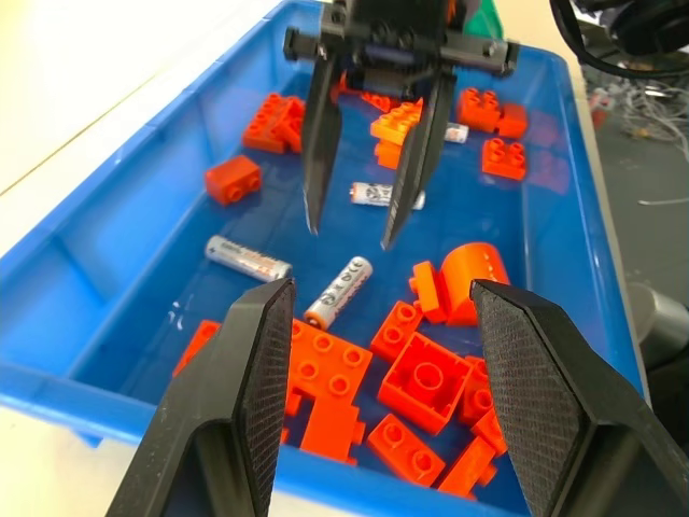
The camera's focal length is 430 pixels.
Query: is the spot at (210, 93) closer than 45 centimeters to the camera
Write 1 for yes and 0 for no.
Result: 1
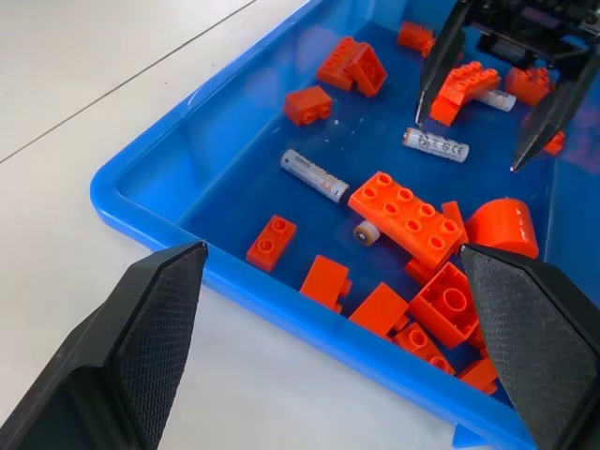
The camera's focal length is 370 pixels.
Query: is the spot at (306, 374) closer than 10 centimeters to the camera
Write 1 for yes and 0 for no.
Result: 0
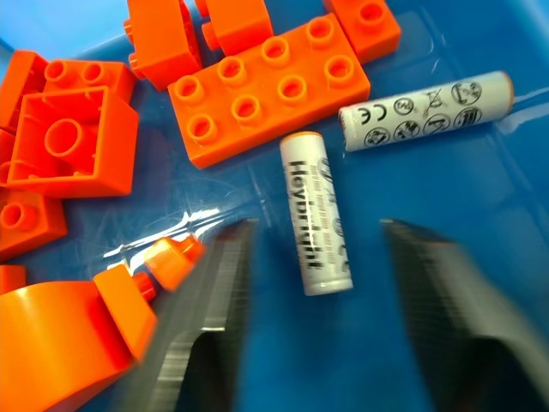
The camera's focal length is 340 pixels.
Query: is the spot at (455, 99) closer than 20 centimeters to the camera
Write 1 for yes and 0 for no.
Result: 1
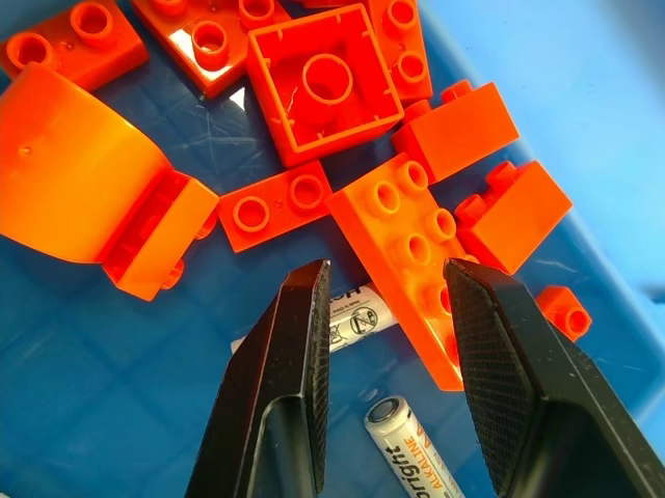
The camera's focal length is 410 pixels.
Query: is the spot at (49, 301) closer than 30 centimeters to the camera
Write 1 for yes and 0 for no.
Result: 1
